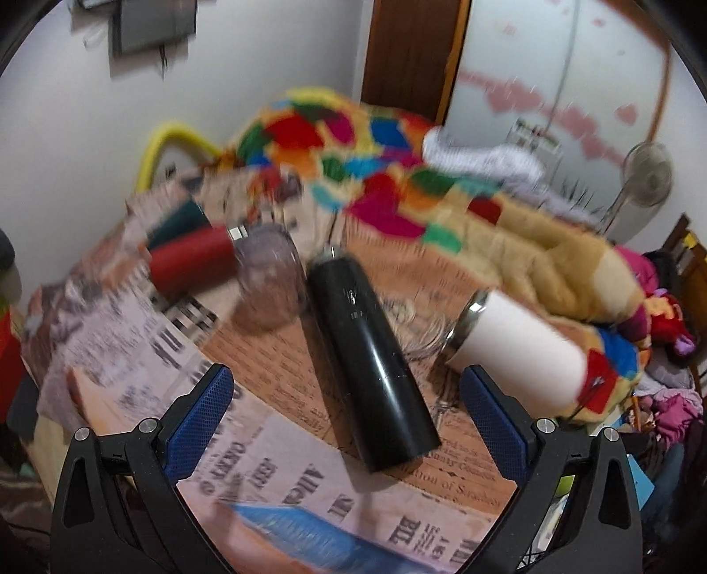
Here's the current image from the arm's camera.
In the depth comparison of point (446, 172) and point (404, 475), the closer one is point (404, 475).
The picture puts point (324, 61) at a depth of 162.3 centimeters.
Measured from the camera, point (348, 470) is 19.9 centimeters away.
